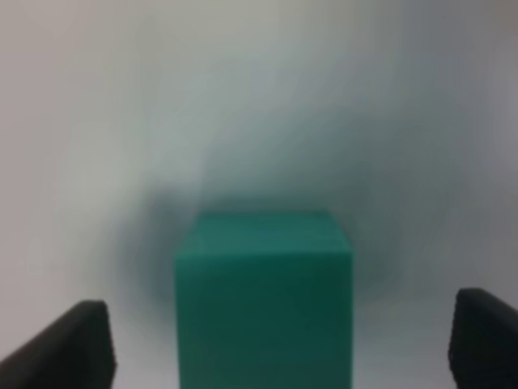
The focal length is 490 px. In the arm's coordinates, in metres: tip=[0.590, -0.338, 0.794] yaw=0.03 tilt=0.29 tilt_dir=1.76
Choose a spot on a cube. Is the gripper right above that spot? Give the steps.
Cube: pixel (264, 300)
Going straight down, the gripper lands at: (270, 318)
Gap right in the image ≈ -0.002 m
Gap up in the image ≈ 0.008 m
Image right, in the arm's axes = (cos(yaw), sin(yaw)) = (cos(0.03), sin(0.03)) = (1.000, 0.030)
Image up, in the arm's axes = (-sin(yaw), cos(yaw)) = (-0.030, 1.000)
Move = gap right × image right + gap up × image up = -0.002 × (1.000, 0.030) + 0.008 × (-0.030, 1.000) = (-0.002, 0.008) m
Goal = tip + move = (0.590, -0.338) + (-0.002, 0.008) = (0.588, -0.330) m
Distance to move = √((-0.002)² + 0.008²) = 0.008 m
Lined up (within 0.02 m)? 0.008 < 0.02, so yes
